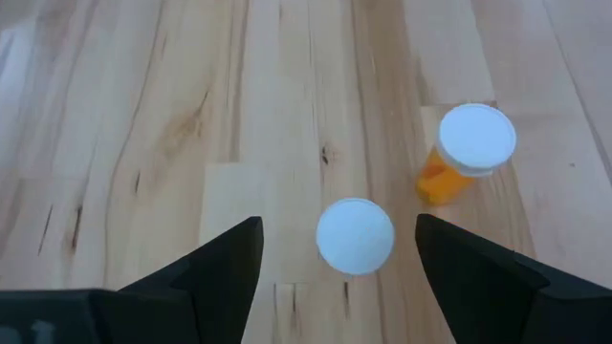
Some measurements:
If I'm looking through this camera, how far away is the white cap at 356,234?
Around 10.3 cm
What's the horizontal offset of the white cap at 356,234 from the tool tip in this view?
Right 0.6 cm
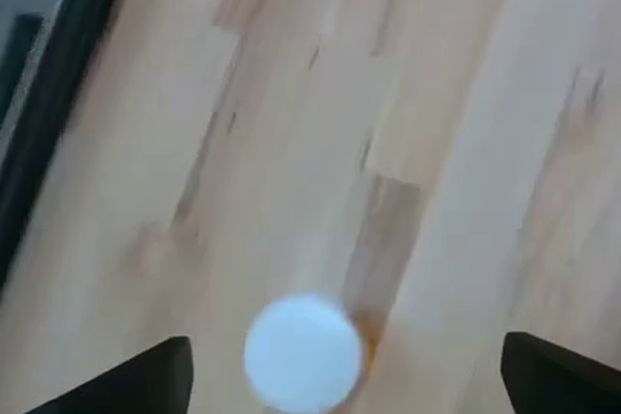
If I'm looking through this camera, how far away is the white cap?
Around 18.5 cm
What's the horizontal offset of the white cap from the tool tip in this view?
Left 0.9 cm
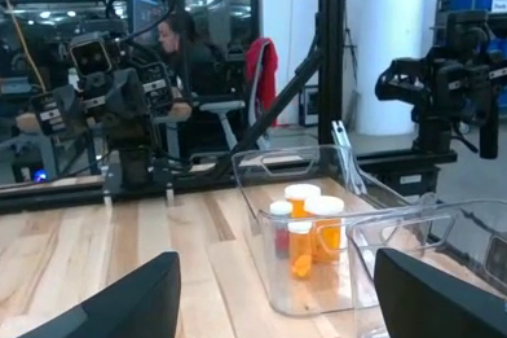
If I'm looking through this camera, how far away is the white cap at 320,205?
Around 47.8 cm
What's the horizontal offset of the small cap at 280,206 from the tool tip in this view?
Right 4.0 cm
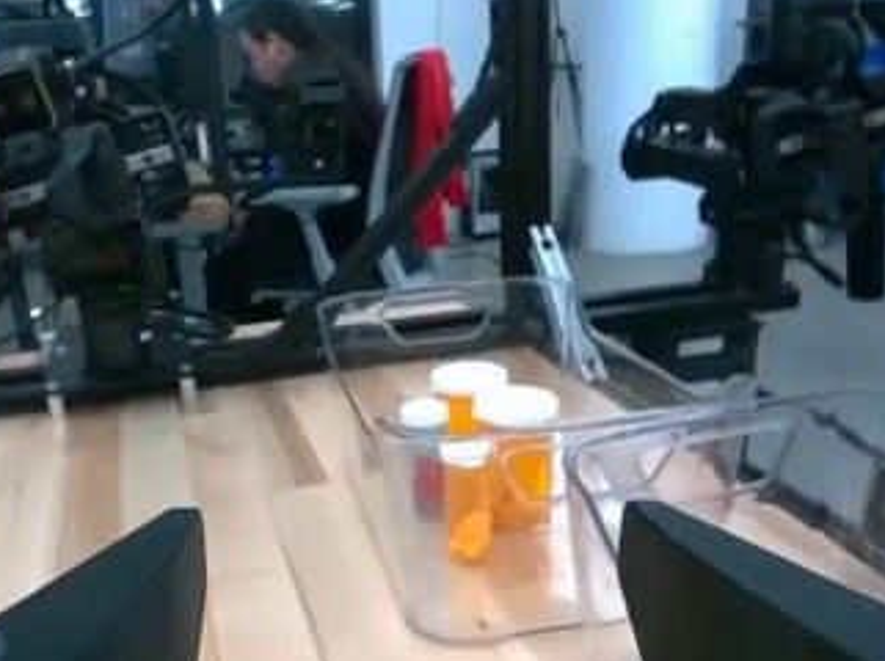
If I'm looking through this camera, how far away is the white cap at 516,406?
Around 47.9 cm
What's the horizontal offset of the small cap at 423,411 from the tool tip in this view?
Right 4.3 cm
